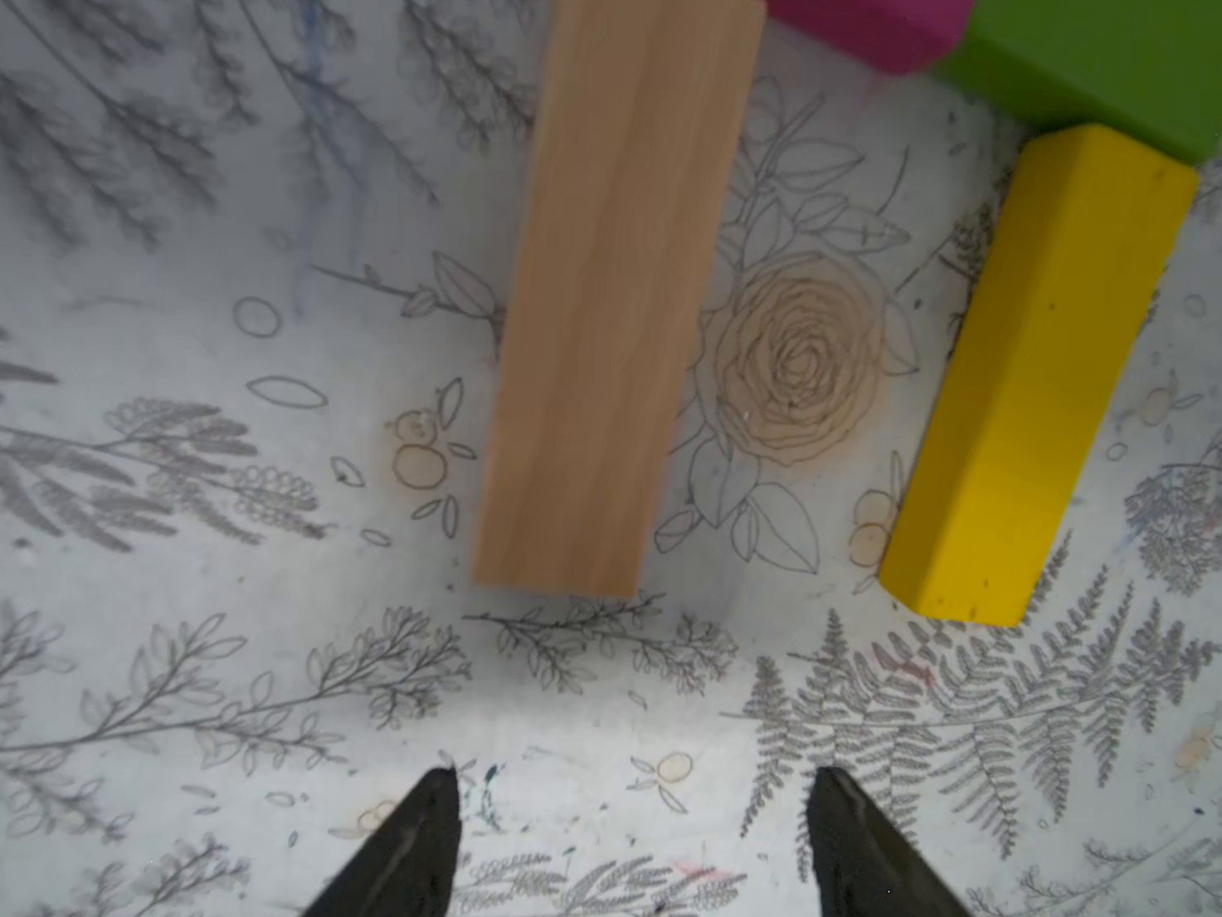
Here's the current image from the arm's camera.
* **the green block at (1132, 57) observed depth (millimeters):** 97
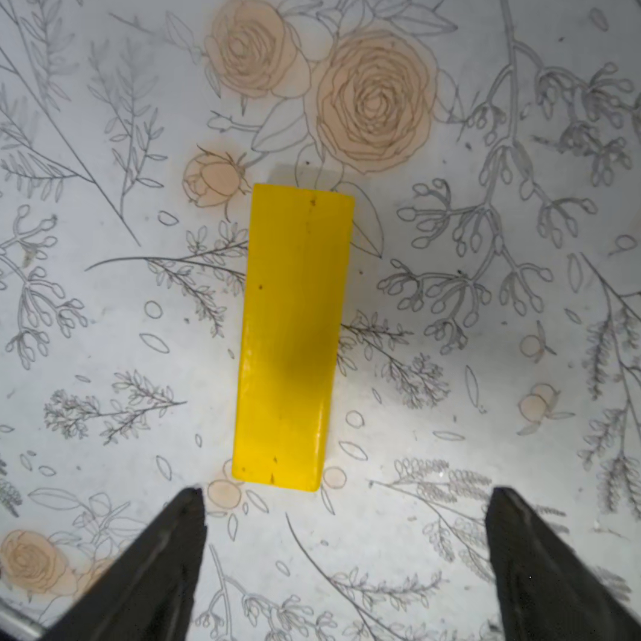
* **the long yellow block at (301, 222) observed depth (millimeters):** 119
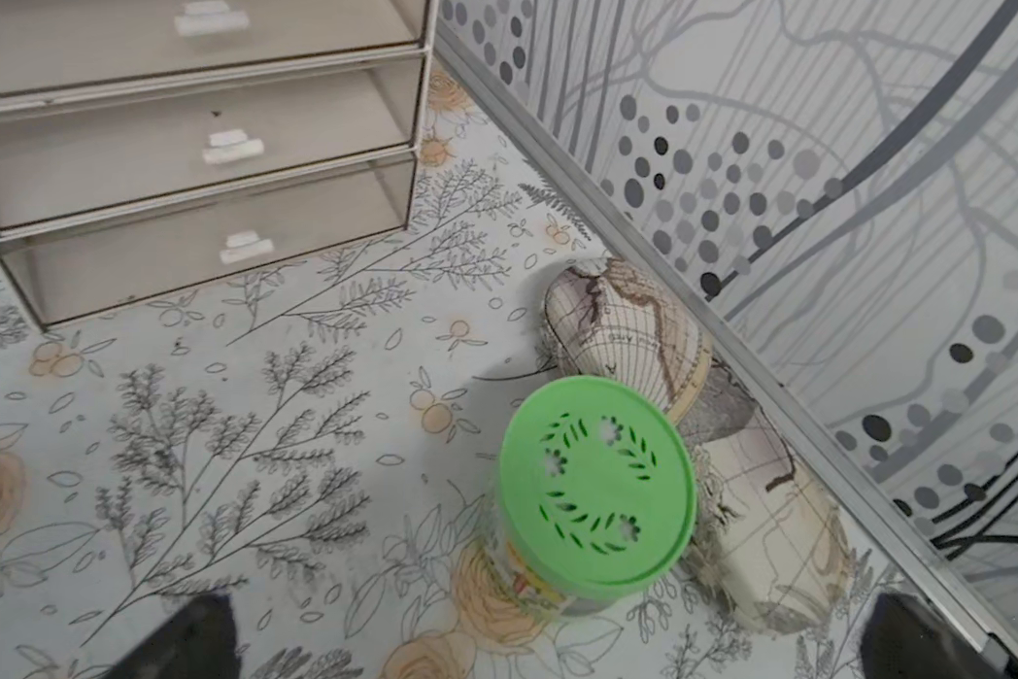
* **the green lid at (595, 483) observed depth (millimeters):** 217
